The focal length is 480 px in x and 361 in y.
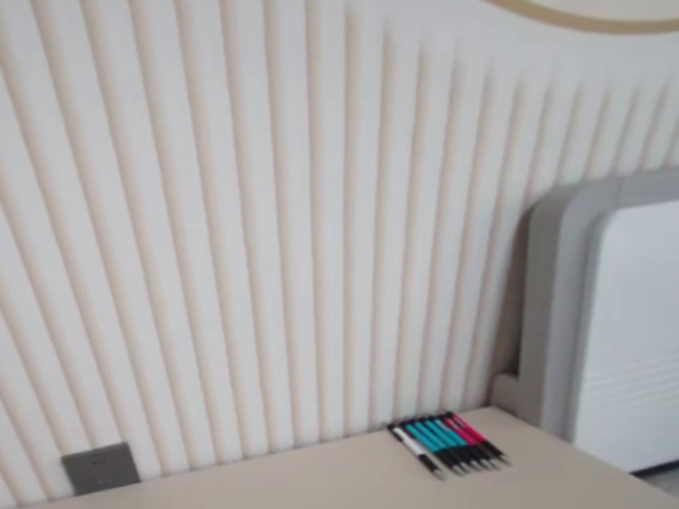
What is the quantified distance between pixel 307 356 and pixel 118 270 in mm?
296

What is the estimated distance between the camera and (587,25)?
2.180ft

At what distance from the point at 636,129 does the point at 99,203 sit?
0.65 m

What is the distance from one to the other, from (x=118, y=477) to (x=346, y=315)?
0.41 meters

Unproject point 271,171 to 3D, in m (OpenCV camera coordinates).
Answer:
(-0.069, -0.113, 0.522)

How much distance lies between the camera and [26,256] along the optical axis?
15.94 inches

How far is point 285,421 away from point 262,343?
0.564 ft

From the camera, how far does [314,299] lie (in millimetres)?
605

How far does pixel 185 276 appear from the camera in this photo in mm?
502

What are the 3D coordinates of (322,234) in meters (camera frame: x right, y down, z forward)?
(-0.020, -0.029, 0.580)

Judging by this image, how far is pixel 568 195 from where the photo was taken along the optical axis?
2.284 ft

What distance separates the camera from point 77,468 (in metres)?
0.49

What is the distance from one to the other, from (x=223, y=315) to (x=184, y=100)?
0.29 meters

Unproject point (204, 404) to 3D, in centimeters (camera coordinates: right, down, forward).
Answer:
(-15.6, 24.9, 56.5)

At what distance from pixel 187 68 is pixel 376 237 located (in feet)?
1.02

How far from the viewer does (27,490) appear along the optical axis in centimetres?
46.6

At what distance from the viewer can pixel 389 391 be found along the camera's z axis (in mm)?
727

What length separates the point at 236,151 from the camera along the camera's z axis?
1.625 ft
